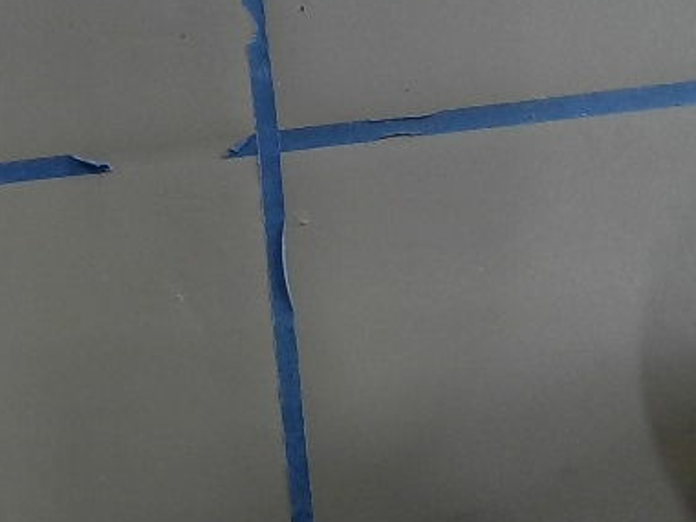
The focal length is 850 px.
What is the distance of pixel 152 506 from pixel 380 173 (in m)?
0.18

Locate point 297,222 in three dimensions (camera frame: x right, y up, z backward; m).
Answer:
(-0.023, 0.017, -0.376)

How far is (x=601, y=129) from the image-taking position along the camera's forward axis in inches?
14.73

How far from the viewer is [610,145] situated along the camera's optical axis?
1.228 feet

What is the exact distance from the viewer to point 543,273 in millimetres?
376

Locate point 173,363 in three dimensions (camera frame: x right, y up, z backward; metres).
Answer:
(-0.079, -0.046, -0.378)

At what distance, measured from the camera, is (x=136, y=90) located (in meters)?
0.38

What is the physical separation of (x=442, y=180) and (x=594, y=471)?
0.14 metres

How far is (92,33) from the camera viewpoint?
1.233 feet

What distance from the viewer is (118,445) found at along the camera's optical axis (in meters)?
0.38

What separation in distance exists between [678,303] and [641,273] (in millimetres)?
19

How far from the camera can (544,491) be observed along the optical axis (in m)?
0.38

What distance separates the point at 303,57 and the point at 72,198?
0.12m

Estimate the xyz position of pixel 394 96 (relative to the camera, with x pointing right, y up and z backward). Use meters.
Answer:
(0.020, 0.073, -0.375)

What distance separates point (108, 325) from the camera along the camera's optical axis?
379 millimetres

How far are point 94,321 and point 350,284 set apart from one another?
0.12 metres

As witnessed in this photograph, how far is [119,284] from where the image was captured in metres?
0.38

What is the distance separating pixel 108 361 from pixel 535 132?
0.21 meters
